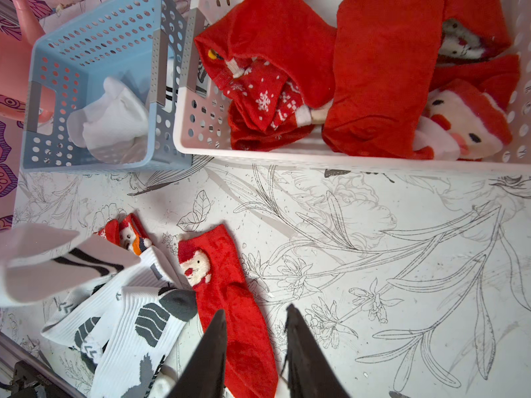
Query: Would the hand remain short of the red Santa sock near (236,293) following a 5 cm forward move along its axis? Write 1 for yes and 0 for no.
Result: 1
Query: right of the claw: the red Santa sock near (236,293)? Write 1 for yes and 0 for no.
Result: 0
